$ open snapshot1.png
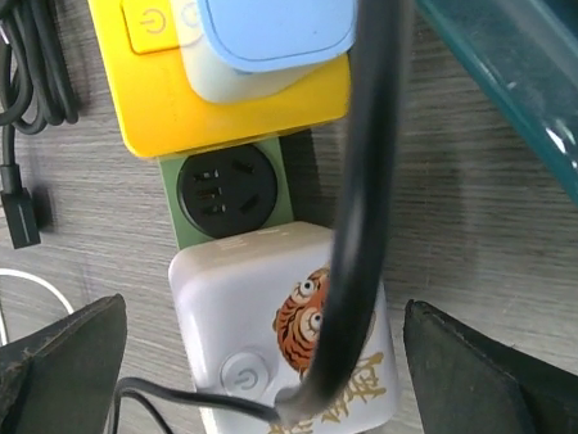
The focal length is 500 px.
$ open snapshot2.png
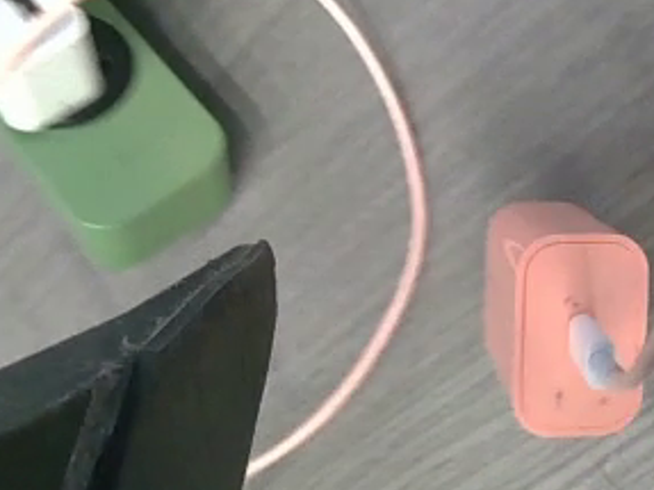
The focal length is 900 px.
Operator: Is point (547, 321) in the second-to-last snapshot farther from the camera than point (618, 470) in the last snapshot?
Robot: No.
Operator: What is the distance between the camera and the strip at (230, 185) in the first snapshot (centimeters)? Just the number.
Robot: 17.3
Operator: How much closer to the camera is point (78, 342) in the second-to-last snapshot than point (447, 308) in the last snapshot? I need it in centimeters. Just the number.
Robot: 13.5
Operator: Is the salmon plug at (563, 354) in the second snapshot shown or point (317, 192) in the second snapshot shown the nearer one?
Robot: salmon plug at (563, 354) in the second snapshot shown
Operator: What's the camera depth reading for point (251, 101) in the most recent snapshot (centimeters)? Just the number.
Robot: 26.9
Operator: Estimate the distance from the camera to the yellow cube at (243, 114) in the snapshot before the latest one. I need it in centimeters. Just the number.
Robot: 13.2
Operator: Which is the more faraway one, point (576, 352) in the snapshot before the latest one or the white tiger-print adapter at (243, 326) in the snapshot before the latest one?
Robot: point (576, 352) in the snapshot before the latest one
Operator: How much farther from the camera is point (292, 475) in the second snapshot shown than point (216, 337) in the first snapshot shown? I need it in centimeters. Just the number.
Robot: 15.4
